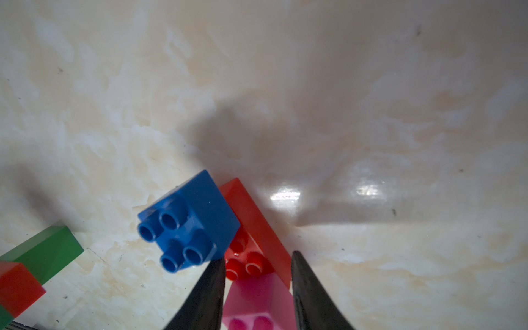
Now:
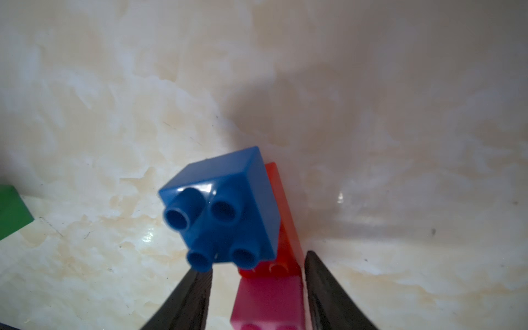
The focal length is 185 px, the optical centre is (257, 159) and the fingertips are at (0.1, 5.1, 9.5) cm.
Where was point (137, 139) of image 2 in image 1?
[136, 174]
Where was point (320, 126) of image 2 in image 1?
[262, 136]
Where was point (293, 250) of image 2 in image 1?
[263, 250]
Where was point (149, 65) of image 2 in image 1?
[131, 118]
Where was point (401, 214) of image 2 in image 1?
[358, 200]
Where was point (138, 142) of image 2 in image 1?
[137, 176]
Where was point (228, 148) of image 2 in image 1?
[198, 168]
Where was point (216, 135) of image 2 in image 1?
[188, 160]
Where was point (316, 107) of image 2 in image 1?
[254, 121]
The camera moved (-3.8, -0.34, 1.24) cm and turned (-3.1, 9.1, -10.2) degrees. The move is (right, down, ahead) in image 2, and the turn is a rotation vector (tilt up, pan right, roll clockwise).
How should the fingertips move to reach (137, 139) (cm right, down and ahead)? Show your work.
In image 1: (136, 174)
Lens distortion: small
With the camera's turn undone = (136, 174) rotated by (3.1, -9.1, 10.2) degrees = (89, 138)
Disparity in x = 89 − 137 = -48 px
Pixels from centre = 89 − 257 = -168 px
Depth = (focal length × move right − pixels from centre × move ahead) / disparity = (185 × (-3.8) − (-168) × 1.24) / (-48) = (-703 − (-208.32)) / (-48) = -494.68 / (-48) = 10.3 cm
Right of the camera = (x − centre x) × depth / focal length = (137 − 257) × 10.3 / 185 = -6.7 cm
Down from the camera = (y − centre y) × depth / focal length = (139 − 159) × 10.3 / 185 = -1.1 cm
Offset = (right, down, depth) − fingertips = (-6.7, -1.1, 10.3) − (0.1, 5.1, 9.5) = (-6.8, -6.2, 0.8) cm
Would the fingertips close on that exact spot? no
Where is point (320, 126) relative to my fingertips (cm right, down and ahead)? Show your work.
In image 1: (262, 136)
Lens distortion: small
With the camera's turn undone = (262, 136) rotated by (3.1, -9.1, 10.2) degrees = (238, 124)
Disparity in x = 238 − 320 = -82 px
Pixels from centre = 238 − 257 = -19 px
Depth = (focal length × move right − pixels from centre × move ahead) / disparity = (185 × (-3.8) − (-19) × 1.24) / (-82) = (-703 − (-23.56)) / (-82) = -679.44 / (-82) = 8.3 cm
Right of the camera = (x − centre x) × depth / focal length = (320 − 257) × 8.3 / 185 = 2.8 cm
Down from the camera = (y − centre y) × depth / focal length = (126 − 159) × 8.3 / 185 = -1.5 cm
Offset = (right, down, depth) − fingertips = (2.8, -1.5, 8.3) − (0.1, 5.1, 9.5) = (2.7, -6.6, -1.2) cm
Would the fingertips close on that exact spot? no
